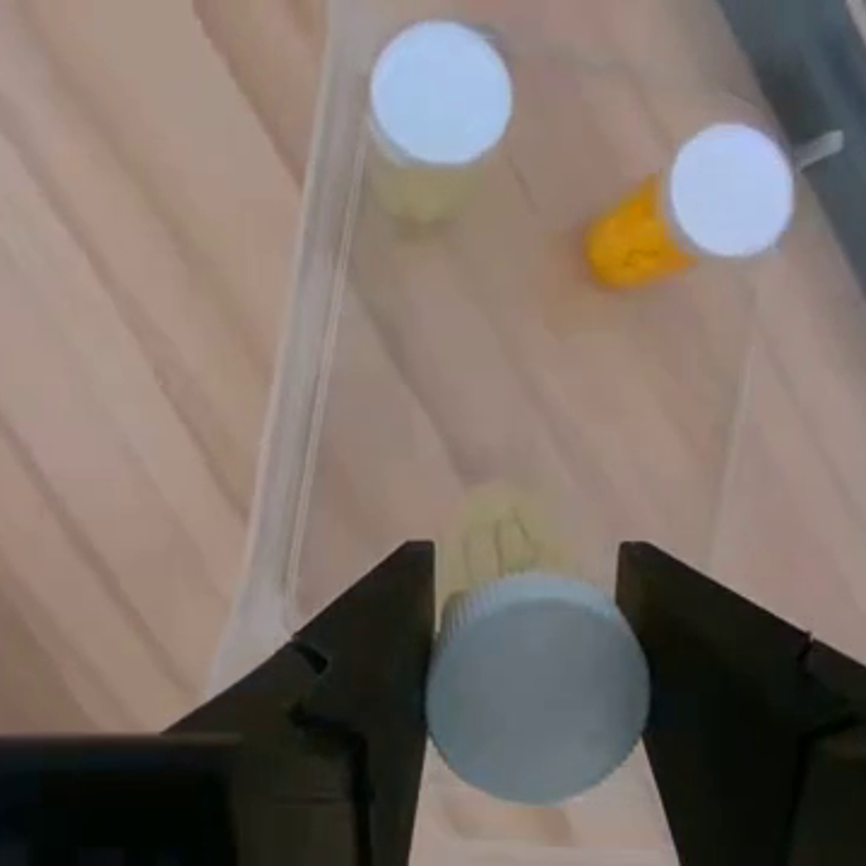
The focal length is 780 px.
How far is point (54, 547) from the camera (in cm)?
20.0
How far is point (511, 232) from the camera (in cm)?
21.8
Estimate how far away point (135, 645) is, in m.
0.203
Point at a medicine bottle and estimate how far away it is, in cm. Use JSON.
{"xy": [532, 681], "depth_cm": 8.3}
